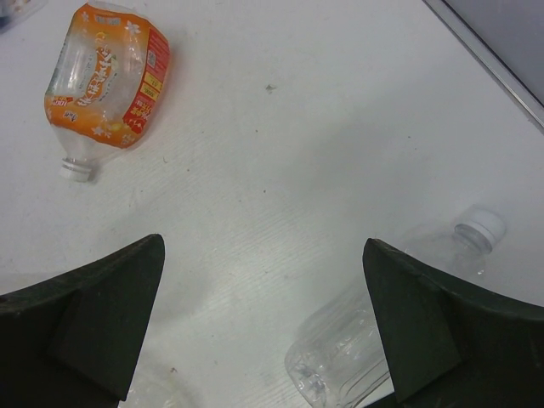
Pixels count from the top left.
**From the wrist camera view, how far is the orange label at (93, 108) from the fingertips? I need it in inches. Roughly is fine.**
12

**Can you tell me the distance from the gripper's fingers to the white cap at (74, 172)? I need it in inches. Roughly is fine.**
12

